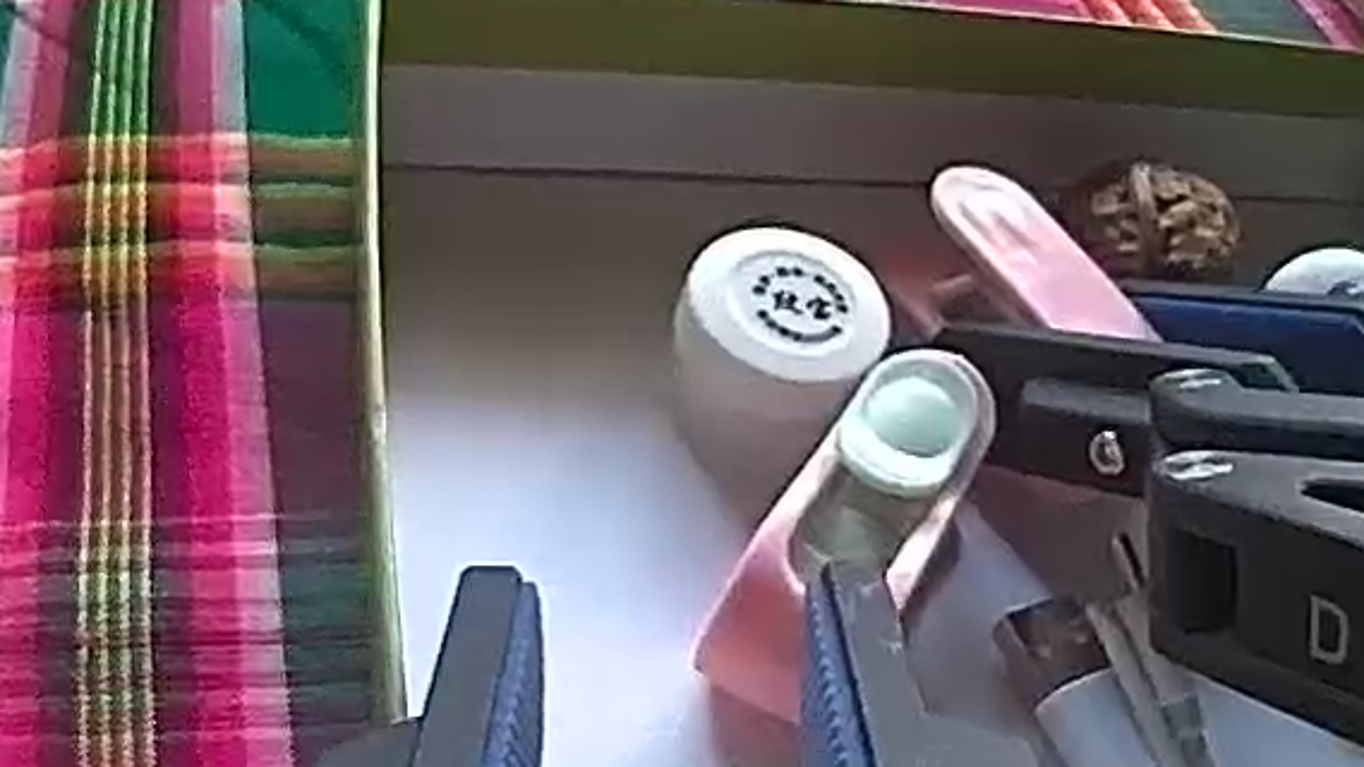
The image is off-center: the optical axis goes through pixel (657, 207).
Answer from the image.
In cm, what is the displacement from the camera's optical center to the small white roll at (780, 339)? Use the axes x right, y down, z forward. (1.4, 1.3, 18.1)
